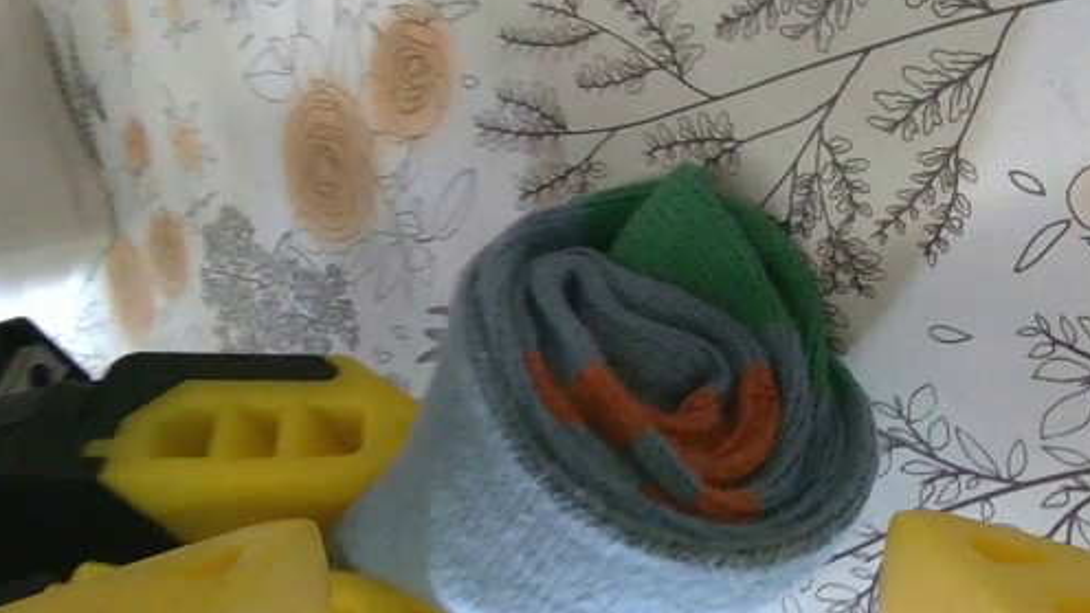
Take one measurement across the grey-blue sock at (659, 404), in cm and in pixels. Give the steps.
Real size ~ 7.6 cm
Edge pixels: (382, 580), (822, 302)
Apparent size = sqrt((822 - 382)**2 + (580 - 302)**2) = 520 px
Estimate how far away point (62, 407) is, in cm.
14.2
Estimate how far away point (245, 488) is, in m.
0.134
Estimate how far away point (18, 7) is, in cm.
33.0
